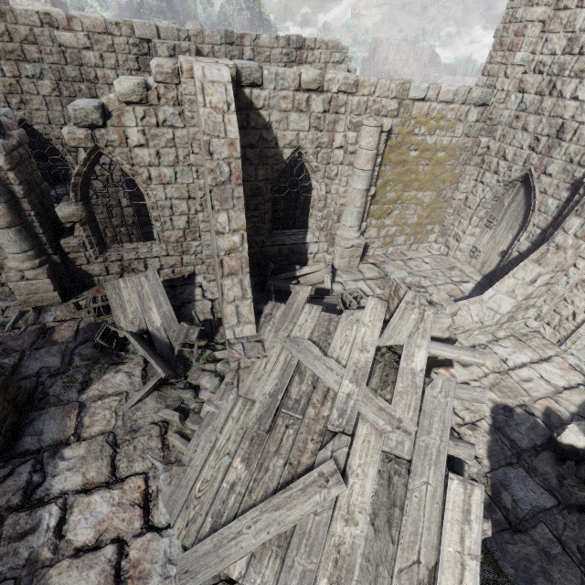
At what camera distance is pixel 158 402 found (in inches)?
263

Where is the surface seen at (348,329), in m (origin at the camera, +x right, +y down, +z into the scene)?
(1.28, 0.84, 6.64)

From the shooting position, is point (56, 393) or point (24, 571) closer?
point (24, 571)

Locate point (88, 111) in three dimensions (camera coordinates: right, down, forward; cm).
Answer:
(-472, -419, 676)

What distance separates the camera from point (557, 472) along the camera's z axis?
6.17 m

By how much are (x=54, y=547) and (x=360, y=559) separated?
15.7ft

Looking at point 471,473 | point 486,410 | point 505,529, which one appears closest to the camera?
point 505,529

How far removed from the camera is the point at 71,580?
4.39 meters

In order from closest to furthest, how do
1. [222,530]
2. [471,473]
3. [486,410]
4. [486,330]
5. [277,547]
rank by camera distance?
[277,547] → [222,530] → [471,473] → [486,410] → [486,330]

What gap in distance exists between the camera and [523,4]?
8625 mm

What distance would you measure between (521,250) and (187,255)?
11.3 metres

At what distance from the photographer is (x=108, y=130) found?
7145 mm

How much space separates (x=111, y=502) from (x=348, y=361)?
16.4 feet

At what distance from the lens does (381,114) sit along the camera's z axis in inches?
352

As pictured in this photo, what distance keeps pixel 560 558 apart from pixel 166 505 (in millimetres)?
6939

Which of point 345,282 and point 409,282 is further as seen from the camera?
point 345,282

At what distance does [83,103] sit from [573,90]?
41.7ft

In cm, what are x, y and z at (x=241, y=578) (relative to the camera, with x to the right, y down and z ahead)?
(-76, 427, 438)

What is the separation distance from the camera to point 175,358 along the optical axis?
7512 millimetres

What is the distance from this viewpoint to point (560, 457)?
639cm

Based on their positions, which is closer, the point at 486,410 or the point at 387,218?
the point at 486,410

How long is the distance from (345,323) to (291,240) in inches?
198

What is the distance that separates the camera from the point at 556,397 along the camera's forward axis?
25.1ft
